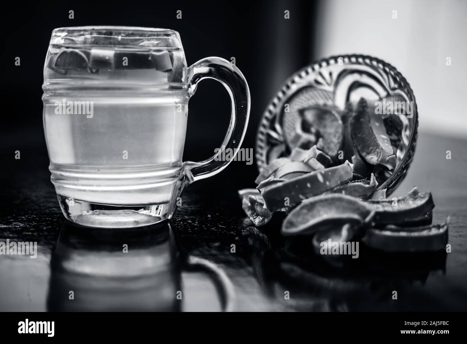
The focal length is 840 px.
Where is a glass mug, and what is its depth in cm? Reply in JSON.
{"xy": [127, 122], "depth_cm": 45.5}
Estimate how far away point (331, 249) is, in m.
0.434
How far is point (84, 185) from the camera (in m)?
0.463
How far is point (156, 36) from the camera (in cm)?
46.9
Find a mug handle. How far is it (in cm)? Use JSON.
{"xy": [236, 112], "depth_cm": 49.6}
